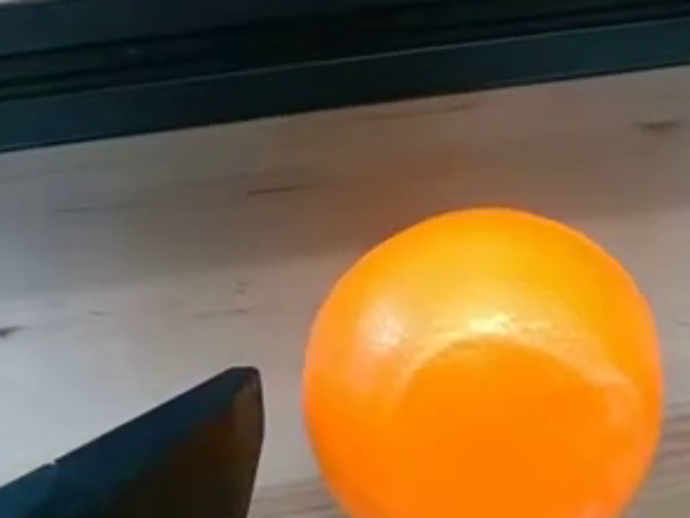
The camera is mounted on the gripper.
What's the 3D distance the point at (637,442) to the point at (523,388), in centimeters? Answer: Looks like 1.8 centimeters.
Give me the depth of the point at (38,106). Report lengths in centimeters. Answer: That's 12.1 centimeters.
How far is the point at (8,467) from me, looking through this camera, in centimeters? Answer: Estimated at 14.4 centimeters.
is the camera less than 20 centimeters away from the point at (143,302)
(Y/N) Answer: Y.
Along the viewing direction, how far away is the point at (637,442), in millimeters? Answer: Roughly 92 millimeters from the viewpoint.
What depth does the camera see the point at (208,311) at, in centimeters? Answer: Around 13.6 centimeters.
